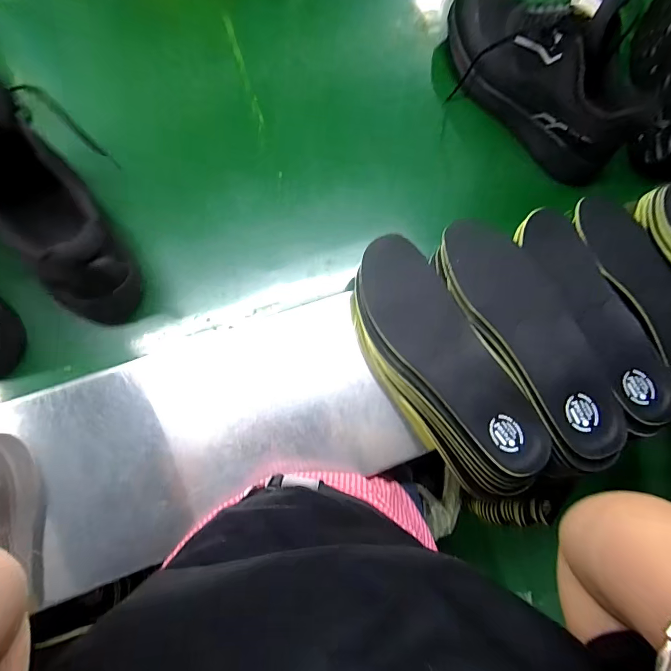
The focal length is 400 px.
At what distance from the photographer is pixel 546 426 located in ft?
1.431

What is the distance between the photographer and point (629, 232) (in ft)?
1.917

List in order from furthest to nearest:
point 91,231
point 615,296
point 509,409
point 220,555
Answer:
point 615,296
point 509,409
point 91,231
point 220,555

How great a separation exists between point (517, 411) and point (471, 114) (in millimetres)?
473

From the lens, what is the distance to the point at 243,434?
492 millimetres

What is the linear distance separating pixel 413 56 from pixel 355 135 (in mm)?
163

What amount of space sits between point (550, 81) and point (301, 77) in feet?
1.142

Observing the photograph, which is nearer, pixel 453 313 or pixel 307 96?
pixel 453 313

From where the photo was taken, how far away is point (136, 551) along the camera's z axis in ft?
1.492

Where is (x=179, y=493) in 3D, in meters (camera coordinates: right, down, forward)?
(-0.188, 0.192, 0.470)

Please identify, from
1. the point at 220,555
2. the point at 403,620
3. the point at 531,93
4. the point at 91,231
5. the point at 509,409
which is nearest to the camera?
the point at 403,620

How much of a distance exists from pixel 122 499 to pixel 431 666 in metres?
0.422

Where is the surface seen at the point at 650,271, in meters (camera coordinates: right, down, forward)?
(0.441, -0.087, 0.557)

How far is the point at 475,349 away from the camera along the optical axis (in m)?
0.470

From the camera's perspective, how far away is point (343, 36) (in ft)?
2.069

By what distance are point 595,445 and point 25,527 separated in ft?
2.213

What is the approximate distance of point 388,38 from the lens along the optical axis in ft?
2.103

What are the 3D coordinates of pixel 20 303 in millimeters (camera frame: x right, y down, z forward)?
(-395, -38, 504)

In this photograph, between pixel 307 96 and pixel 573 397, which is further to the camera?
pixel 307 96

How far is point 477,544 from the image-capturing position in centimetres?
109.9

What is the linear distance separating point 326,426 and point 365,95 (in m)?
0.494

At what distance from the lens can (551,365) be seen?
465 mm

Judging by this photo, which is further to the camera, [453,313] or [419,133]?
[419,133]
